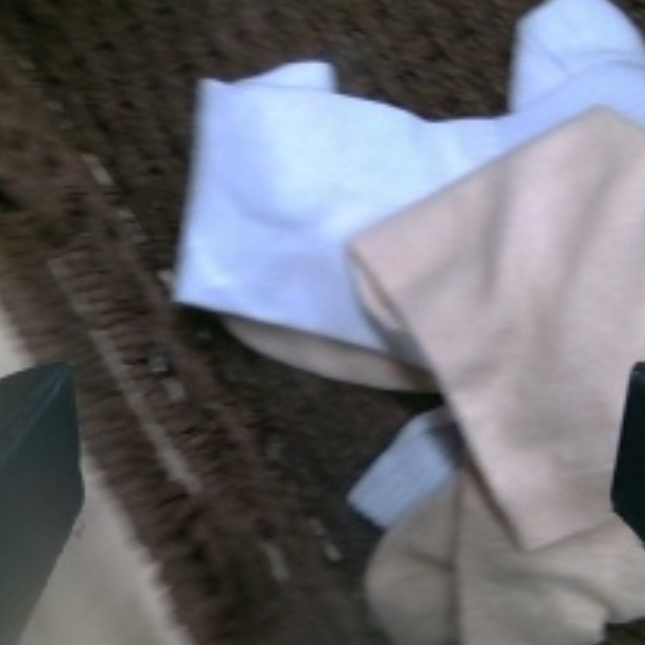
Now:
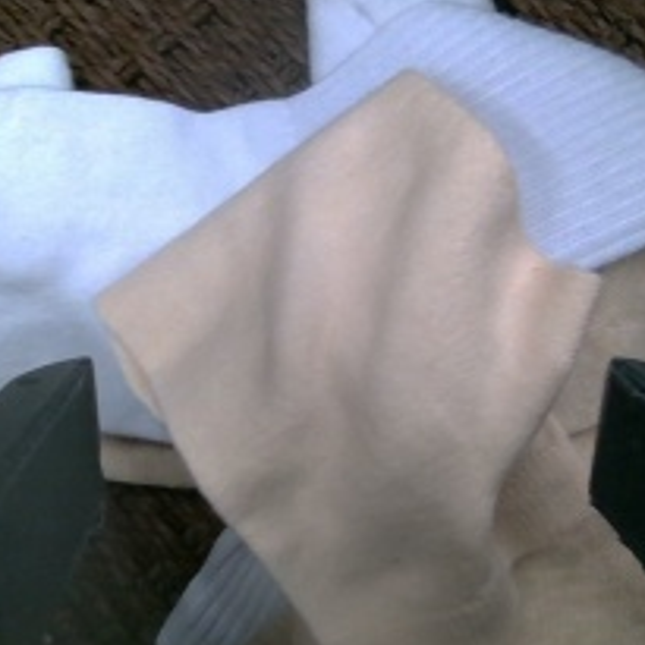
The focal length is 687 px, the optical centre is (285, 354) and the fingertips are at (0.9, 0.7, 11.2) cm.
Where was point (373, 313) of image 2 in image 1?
[566, 260]
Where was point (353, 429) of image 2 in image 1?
[542, 336]
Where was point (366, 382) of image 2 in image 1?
[556, 303]
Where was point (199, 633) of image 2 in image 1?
[385, 492]
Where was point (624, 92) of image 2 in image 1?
out of view
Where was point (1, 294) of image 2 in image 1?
[277, 228]
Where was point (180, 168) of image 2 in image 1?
[416, 157]
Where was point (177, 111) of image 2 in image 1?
[414, 119]
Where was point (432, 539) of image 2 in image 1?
[589, 416]
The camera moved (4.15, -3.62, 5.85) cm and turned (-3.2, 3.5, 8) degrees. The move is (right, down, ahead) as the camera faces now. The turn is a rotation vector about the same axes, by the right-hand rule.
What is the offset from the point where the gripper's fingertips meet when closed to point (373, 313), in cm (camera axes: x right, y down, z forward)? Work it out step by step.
In image 1: (566, 260)
Lens distortion: small
With the camera's turn undone = (566, 260) rotated by (3.2, -3.5, -8) degrees = (503, 188)
Disparity in x = 503 - 373 = 130 px
Pixels from centre = 503 - 285 = 218 px
Depth = (focal length × move right - pixels from centre × move ahead) / disparity = (687 × 4.15 - 218 × 5.85) / 130 = (2851.05 - 1275.3) / 130 = 1575.75 / 130 = 12.1 cm
Right of the camera = (x - centre x) × depth / focal length = (373 - 285) × 12.1 / 687 = 1.5 cm
Down from the camera = (y - centre y) × depth / focal length = (313 - 354) × 12.1 / 687 = -0.7 cm
Offset = (right, down, depth) - fingertips = (1.5, -0.7, 12.1) - (0.9, 0.7, 11.2) = (0.6, -1.4, 0.9) cm
Would the fingertips close on that exact spot? maybe
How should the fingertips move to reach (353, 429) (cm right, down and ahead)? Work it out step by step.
In image 1: (542, 336)
Lens distortion: small
With the camera's turn undone = (542, 336) rotated by (3.2, -3.5, -8) degrees = (489, 266)
Disparity in y = 266 - 429 = -163 px
Pixels from centre = 266 - 354 = -88 px
Depth = (focal length × move down - pixels from centre × move ahead) / disparity = (687 × (-3.62) - (-88) × 5.85) / (-163) = (-2486.94 - (-514.8)) / (-163) = -1972.14 / (-163) = 12.1 cm
Right of the camera = (x - centre x) × depth / focal length = (353 - 285) × 12.1 / 687 = 1.2 cm
Down from the camera = (y - centre y) × depth / focal length = (429 - 354) × 12.1 / 687 = 1.3 cm
Offset = (right, down, depth) - fingertips = (1.2, 1.3, 12.1) - (0.9, 0.7, 11.2) = (0.3, 0.6, 0.9) cm
Would the fingertips close on that exact spot? maybe
